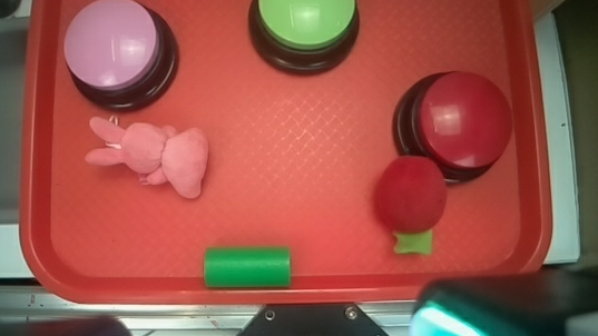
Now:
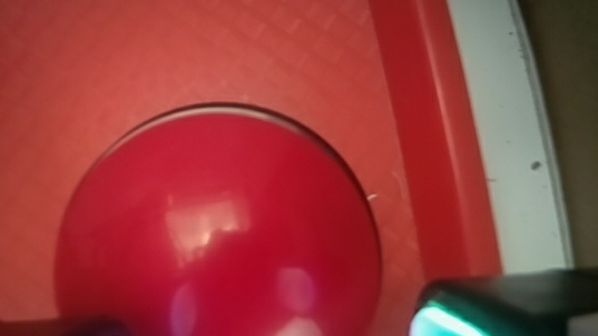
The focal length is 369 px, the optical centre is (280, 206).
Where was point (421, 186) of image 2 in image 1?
[518, 119]
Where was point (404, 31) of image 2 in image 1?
[519, 62]
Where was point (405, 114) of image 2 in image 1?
[515, 92]
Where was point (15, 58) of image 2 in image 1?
[374, 45]
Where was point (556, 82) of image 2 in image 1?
[574, 92]
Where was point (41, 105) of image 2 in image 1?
[383, 64]
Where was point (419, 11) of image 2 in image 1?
[526, 56]
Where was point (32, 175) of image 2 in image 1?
[377, 89]
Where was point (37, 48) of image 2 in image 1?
[383, 43]
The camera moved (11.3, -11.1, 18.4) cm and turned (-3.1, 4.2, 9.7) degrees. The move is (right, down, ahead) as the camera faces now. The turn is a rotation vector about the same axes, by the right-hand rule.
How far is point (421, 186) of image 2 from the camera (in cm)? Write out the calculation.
Same point in image 1: (518, 119)
Lens distortion: too large to triangulate
Depth by eye ~ 11.3 cm
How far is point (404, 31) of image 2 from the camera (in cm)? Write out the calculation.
Same point in image 1: (519, 62)
Lens distortion: too large to triangulate
Depth by eye ~ 10.7 cm
